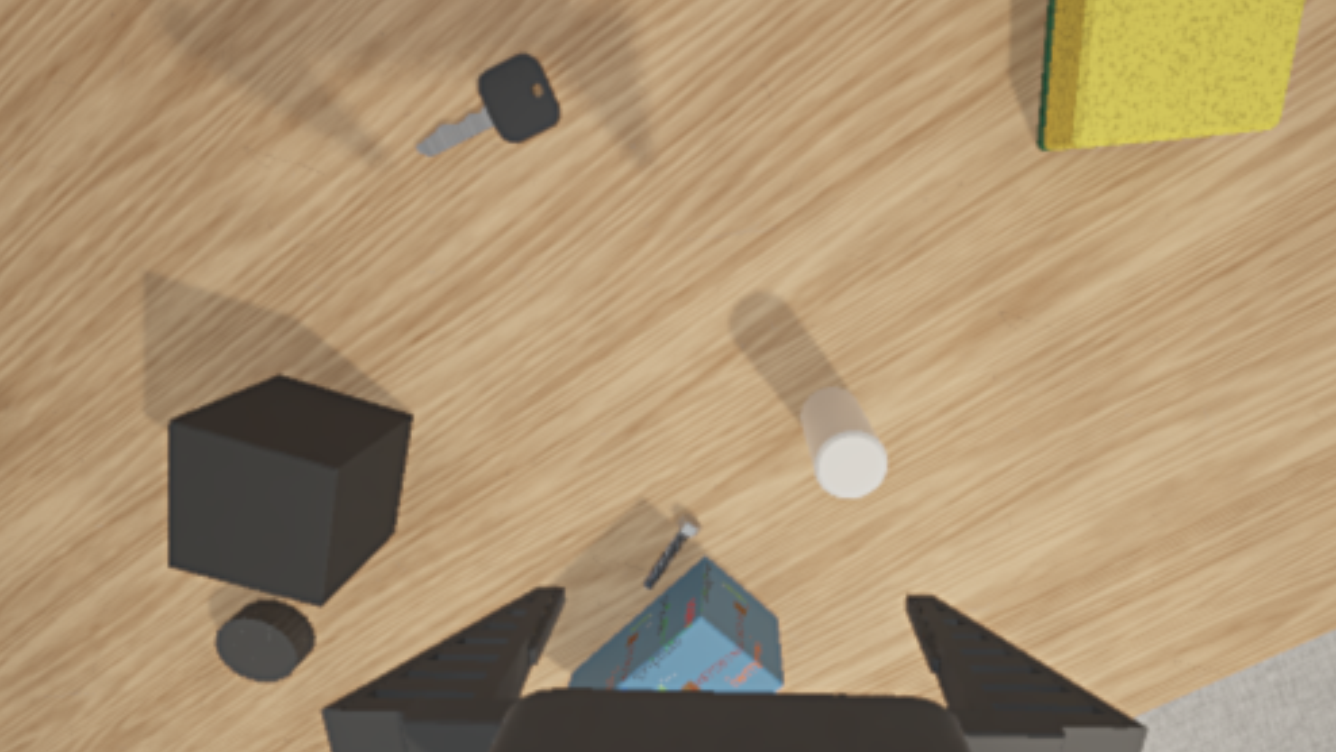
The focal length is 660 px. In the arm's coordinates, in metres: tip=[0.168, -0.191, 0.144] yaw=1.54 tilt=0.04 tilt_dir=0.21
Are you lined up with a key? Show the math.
Key: pixel (504, 106)
Where the gripper would land: (735, 416)
Gap right in the picture ≈ -0.084 m
Gap up in the picture ≈ 0.115 m
Picture right, in the arm's axes = (cos(yaw), sin(yaw)) = (cos(1.54), sin(1.54)) = (0.031, 1.000)
Picture up, in the arm's axes = (-sin(yaw), cos(yaw)) = (-1.000, 0.031)
Move = gap right × picture right + gap up × picture up = -0.084 × (0.031, 1.000) + 0.115 × (-1.000, 0.031) = (-0.118, -0.080) m
Goal = tip + move = (0.168, -0.191) + (-0.118, -0.080) = (0.050, -0.271) m
Length of the move = √((-0.118)² + (-0.080)²) = 0.143 m
Lined up (within 0.02 m)? 0.143 ≥ 0.02, so no
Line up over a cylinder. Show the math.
Cylinder: pixel (842, 444)
Where the gripper would land: (735, 416)
Gap right in the picture ≈ 0.037 m
Gap up in the picture ≈ 0.009 m (as if seen from straight overhead; perspective puts the point's pixel below the landing spot)
Picture right, in the arm's axes = (cos(yaw), sin(yaw)) = (cos(1.54), sin(1.54)) = (0.031, 1.000)
Picture up, in the arm's axes = (-sin(yaw), cos(yaw)) = (-1.000, 0.031)
Move = gap right × picture right + gap up × picture up = 0.037 × (0.031, 1.000) + 0.009 × (-1.000, 0.031) = (-0.008, 0.037) m
Goal = tip + move = (0.168, -0.191) + (-0.008, 0.037) = (0.160, -0.154) m
Length of the move = √((-0.008)² + 0.037²) = 0.038 m
Lined up before moving (within 0.02 m)? 0.038 ≥ 0.02, so no
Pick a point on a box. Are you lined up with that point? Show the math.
Box: pixel (693, 642)
Where the gripper would land: (735, 416)
Gap right in the picture ≈ -0.016 m
Gap up in the picture ≈ -0.081 m
Picture right, in the arm's axes = (cos(yaw), sin(yaw)) = (cos(1.54), sin(1.54)) = (0.031, 1.000)
Picture up, in the arm's axes = (-sin(yaw), cos(yaw)) = (-1.000, 0.031)
Move = gap right × picture right + gap up × picture up = -0.016 × (0.031, 1.000) + (-0.081) × (-1.000, 0.031) = (0.081, -0.019) m
Goal = tip + move = (0.168, -0.191) + (0.081, -0.019) = (0.249, -0.210) m
Length of the move = √(0.081² + (-0.019)²) = 0.083 m
Lined up (within 0.02 m)? 0.083 ≥ 0.02, so no
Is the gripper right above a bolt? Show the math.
Bolt: pixel (672, 547)
Where the gripper would land: (735, 416)
Gap right in the picture ≈ -0.027 m
Gap up in the picture ≈ -0.061 m
Picture right, in the arm's axes = (cos(yaw), sin(yaw)) = (cos(1.54), sin(1.54)) = (0.031, 1.000)
Picture up, in the arm's axes = (-sin(yaw), cos(yaw)) = (-1.000, 0.031)
Move = gap right × picture right + gap up × picture up = -0.027 × (0.031, 1.000) + (-0.061) × (-1.000, 0.031) = (0.060, -0.029) m
Goal = tip + move = (0.168, -0.191) + (0.060, -0.029) = (0.228, -0.220) m
Length of the move = √(0.060² + (-0.029)²) = 0.067 m
Lined up (within 0.02 m)? 0.067 ≥ 0.02, so no
